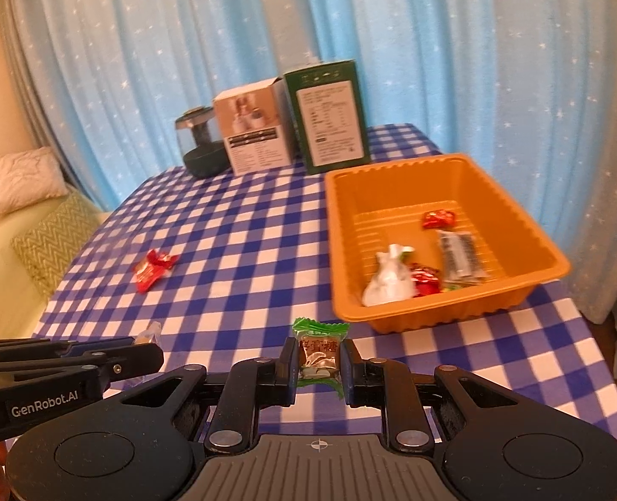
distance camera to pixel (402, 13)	59.3 centimeters.
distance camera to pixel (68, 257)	107.4 centimeters.
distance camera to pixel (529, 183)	75.4 centimeters.
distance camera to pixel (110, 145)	116.4 centimeters.
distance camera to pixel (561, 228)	86.2 centimeters.
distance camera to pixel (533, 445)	4.3 centimeters.
